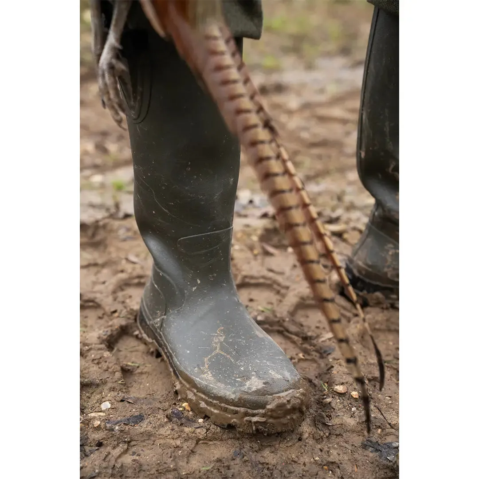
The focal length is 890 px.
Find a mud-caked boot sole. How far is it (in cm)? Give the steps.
Location: (226, 409)
Opposite edges: (138, 327), (299, 423)
Size in the image = √((299 - 138)² + (423 - 327)²) = 187 px
Actual size ≈ 18.6 cm
Depth = focal length · actual size / size in the image = 890 · 18.6 / 187 = 88.5 cm
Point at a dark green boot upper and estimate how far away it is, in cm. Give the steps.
Location: (197, 247)
Opposite edges: (143, 32), (243, 429)
Size in the image = √((243 - 143)² + (429 - 32)²) = 409 px
Actual size ≈ 42.9 cm
Depth = focal length · actual size / size in the image = 890 · 42.9 / 409 = 93.4 cm
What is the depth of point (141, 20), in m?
0.832
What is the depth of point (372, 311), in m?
1.143
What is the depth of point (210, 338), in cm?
94.5
